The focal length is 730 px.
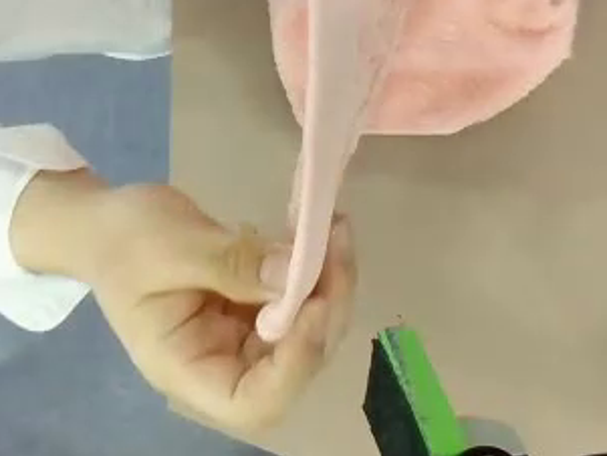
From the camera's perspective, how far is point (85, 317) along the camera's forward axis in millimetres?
2161

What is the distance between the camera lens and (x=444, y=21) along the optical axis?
22.48 inches

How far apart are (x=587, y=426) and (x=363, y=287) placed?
25.6 centimetres

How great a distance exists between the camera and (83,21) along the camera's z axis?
65.4cm

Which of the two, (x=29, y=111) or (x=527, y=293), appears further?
(x=29, y=111)

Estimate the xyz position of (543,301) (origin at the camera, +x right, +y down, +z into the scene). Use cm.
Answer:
(21.4, 6.7, 62.8)

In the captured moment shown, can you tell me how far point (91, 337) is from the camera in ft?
7.13

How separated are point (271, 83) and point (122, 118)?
1.29 meters

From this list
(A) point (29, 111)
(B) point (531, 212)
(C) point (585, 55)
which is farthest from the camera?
(A) point (29, 111)

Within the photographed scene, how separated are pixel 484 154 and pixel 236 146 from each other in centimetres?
25.0

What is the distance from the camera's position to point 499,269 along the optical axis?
0.64 m

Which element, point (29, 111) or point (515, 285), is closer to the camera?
point (515, 285)

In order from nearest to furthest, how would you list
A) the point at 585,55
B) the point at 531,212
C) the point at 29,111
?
the point at 585,55 < the point at 531,212 < the point at 29,111

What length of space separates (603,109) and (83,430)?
2.14 meters

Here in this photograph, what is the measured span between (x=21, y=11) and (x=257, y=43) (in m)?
0.23

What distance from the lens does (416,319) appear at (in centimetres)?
68.7

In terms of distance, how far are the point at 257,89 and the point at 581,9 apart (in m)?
0.32

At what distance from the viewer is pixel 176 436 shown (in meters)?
2.12

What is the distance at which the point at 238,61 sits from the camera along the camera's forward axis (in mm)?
698

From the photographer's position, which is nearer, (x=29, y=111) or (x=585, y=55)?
(x=585, y=55)

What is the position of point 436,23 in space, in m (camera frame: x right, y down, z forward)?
(0.112, -0.164, 0.578)

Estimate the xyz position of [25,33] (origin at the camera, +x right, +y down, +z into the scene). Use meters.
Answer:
(-0.250, -0.175, 0.611)

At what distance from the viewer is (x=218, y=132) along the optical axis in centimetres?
72.9
